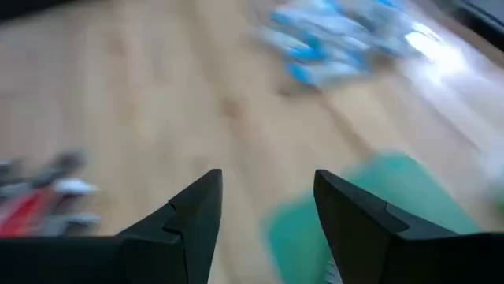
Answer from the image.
[request] what's the forward distance to the teal bin seen at (402, 183) from the fingertips along the gripper's axis
Report lengths in mm.
[reply] It's 82 millimetres.
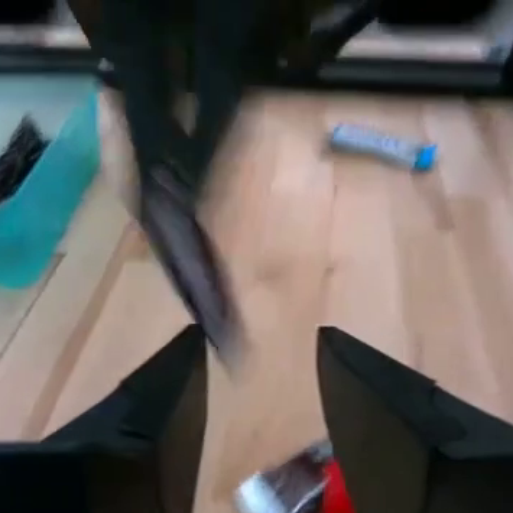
[request] what's the forward distance to the dark blurred bar seen at (185, 268) from the fingertips along the gripper's axis
Report lengths in mm.
[reply] It's 9 millimetres.
